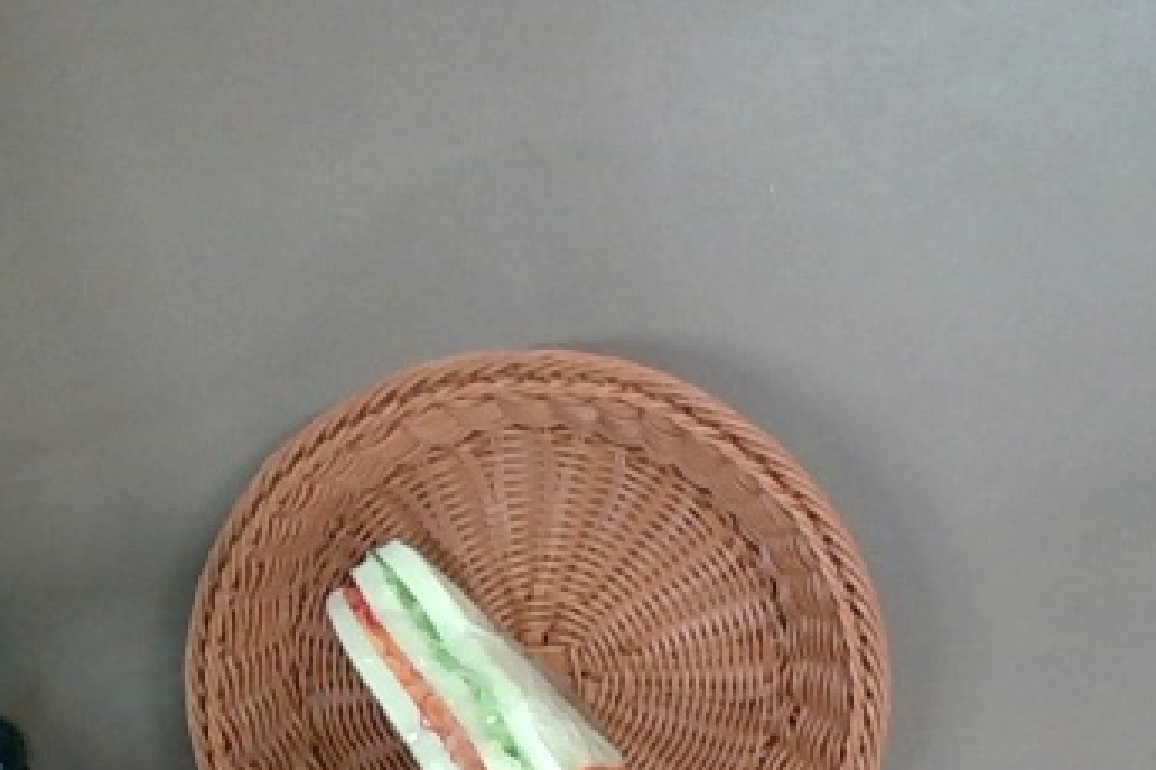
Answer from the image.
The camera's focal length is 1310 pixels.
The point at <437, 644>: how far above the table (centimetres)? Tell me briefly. It's 6.5 centimeters up.
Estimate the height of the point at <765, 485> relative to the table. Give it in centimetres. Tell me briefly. It's 5.2 centimeters up.
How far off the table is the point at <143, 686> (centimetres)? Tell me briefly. Its height is 0.0 centimeters.
